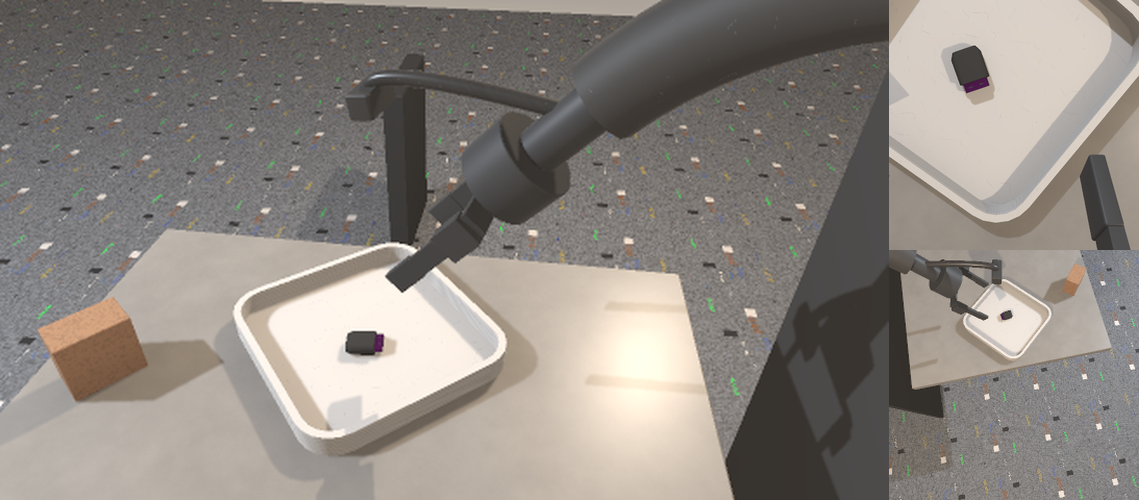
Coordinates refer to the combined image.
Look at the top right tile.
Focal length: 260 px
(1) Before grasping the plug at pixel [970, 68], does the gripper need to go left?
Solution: Yep.
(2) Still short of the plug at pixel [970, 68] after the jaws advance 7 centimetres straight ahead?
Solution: Yep.
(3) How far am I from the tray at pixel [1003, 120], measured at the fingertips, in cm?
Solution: Close to 13.3 centimetres.
